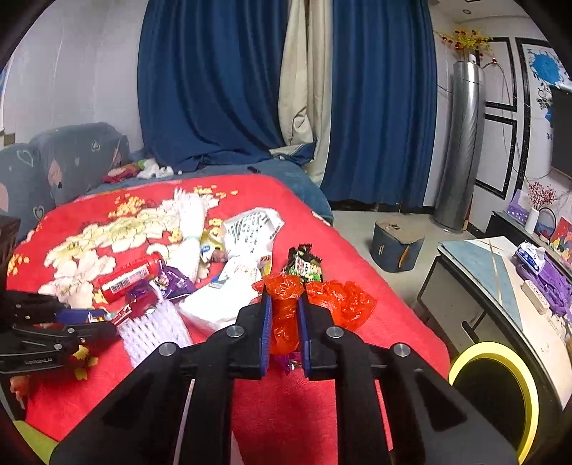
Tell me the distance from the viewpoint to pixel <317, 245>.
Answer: Its depth is about 339mm.
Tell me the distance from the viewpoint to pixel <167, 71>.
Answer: Its depth is about 1148mm.
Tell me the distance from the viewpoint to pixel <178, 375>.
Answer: Its depth is about 57mm.
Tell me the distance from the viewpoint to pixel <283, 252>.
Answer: Its depth is about 319mm.
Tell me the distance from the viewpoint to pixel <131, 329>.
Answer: Its depth is about 136mm.
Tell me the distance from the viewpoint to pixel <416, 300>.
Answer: Its depth is about 992mm.
